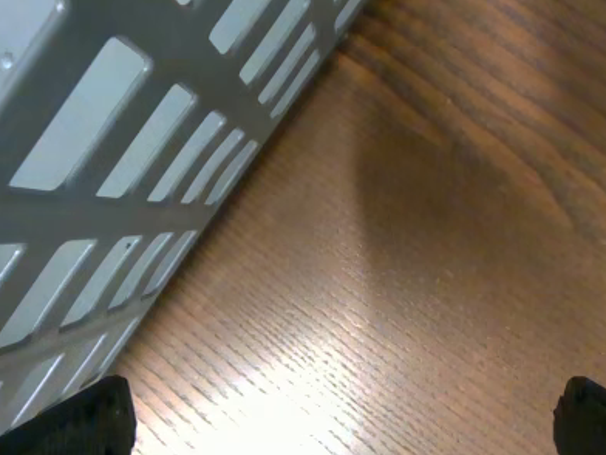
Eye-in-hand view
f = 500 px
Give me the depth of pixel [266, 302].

8.6 inches.

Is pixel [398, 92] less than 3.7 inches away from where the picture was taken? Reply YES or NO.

NO.

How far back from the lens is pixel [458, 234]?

8.0 inches.

